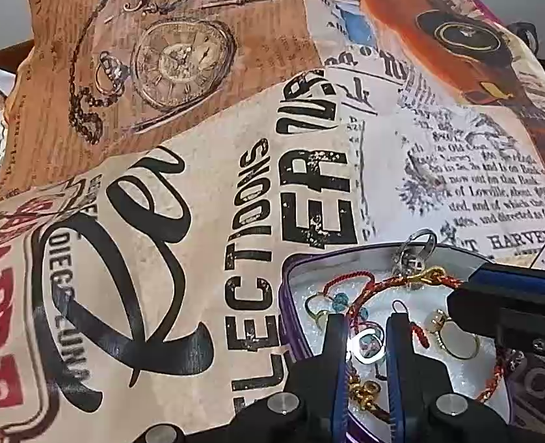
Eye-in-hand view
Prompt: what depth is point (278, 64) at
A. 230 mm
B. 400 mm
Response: B

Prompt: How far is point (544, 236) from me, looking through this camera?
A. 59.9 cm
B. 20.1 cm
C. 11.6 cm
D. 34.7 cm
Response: B

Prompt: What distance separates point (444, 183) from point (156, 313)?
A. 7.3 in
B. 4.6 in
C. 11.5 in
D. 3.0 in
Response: A

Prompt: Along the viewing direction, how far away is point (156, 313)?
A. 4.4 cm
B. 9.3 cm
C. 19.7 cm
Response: C

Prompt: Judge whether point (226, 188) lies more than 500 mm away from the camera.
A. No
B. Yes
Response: A

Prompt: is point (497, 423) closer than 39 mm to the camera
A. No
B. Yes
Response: A

